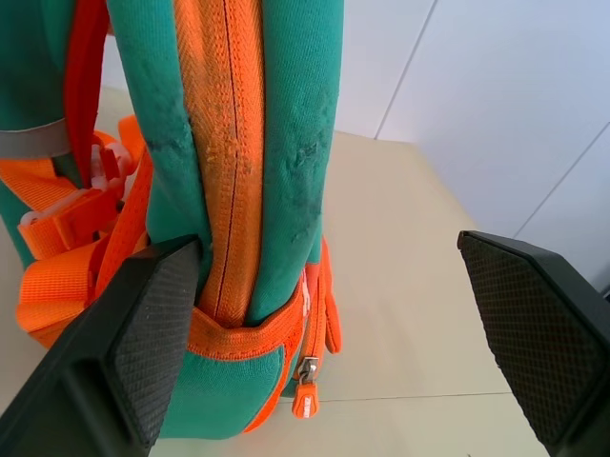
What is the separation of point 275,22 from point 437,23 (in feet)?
1.664

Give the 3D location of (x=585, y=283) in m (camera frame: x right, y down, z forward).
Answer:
(0.051, 0.010, 0.067)

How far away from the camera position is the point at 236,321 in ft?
0.350

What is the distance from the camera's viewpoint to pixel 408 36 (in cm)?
49.5

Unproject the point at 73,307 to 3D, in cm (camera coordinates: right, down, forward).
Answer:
(-8.5, 3.0, 14.0)

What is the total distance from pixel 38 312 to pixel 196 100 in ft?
0.378

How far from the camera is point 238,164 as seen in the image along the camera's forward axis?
8.4cm

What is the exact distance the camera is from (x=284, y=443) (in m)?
0.188

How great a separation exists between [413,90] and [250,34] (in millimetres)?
526

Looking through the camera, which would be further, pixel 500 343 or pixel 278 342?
pixel 278 342

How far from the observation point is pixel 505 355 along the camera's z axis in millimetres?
80

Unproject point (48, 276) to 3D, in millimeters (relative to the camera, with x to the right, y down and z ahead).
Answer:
(-97, 19, 143)

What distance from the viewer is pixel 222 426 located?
0.469 ft

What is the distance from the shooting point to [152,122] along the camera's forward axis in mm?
79

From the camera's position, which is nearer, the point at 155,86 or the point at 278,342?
the point at 155,86

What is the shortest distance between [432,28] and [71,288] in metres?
0.526

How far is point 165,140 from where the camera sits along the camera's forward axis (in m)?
0.080

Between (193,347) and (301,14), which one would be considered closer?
(301,14)

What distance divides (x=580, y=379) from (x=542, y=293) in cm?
1.5

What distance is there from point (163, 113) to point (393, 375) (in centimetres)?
22.4

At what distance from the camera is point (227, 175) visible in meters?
0.084
